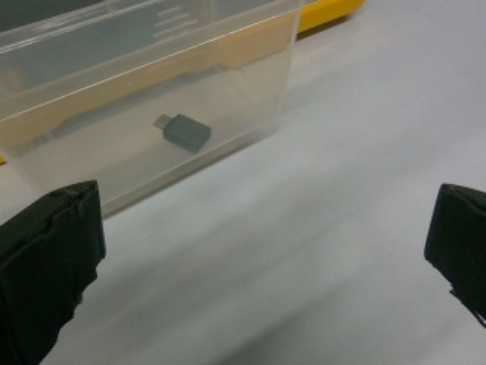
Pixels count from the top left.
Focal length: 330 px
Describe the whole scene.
A translucent plastic container stands on a pale surface, with a small grey adapter-like object visible through its side. Something yellow can be seen behind the container. Two dark gripper fingers show at the left and right edges of the view.

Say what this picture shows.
The picture shows a small grey adapter-like item in a see-through plastic container on a light surface, seen between two black gripper fingers.

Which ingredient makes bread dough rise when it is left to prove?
Yeast

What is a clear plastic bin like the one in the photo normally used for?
Storing or holding items

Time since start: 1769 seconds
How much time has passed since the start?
1769 seconds have passed since the start.

